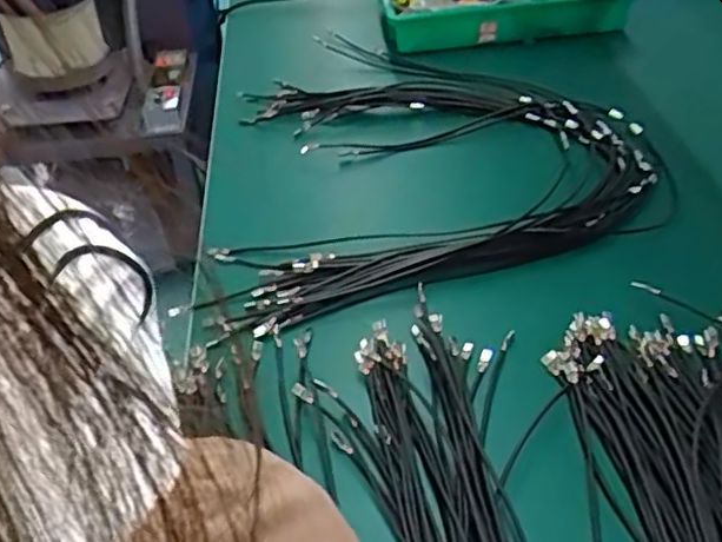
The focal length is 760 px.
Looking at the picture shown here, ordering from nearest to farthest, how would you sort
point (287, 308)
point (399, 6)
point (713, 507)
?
1. point (713, 507)
2. point (287, 308)
3. point (399, 6)

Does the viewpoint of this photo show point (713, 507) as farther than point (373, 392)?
No

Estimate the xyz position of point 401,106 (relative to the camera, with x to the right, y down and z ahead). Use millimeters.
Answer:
(53, -220, 1018)

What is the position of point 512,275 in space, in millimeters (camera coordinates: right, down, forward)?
(150, 4, 756)

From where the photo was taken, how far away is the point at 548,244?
779 millimetres

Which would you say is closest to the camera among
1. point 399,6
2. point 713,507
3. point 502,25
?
point 713,507

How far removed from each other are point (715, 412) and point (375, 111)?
0.581 meters

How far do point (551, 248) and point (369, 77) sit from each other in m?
0.493

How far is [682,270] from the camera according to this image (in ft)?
2.459

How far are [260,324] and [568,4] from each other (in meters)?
0.798

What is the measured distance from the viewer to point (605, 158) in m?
0.903

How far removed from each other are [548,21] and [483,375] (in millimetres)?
742

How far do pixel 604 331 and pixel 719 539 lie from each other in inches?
7.87

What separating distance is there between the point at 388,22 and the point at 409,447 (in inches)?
31.68

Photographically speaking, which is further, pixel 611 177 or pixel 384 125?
pixel 384 125

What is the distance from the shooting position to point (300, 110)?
40.02 inches

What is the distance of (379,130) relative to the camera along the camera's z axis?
3.206 ft

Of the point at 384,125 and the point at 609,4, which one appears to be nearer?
the point at 384,125

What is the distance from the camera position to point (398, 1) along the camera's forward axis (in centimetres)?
131.7

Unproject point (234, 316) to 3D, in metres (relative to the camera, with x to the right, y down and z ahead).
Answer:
(-0.122, 0.044, 0.727)

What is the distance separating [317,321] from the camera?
0.708 metres

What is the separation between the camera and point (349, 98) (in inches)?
39.04

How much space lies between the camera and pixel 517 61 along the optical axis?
115.2 cm
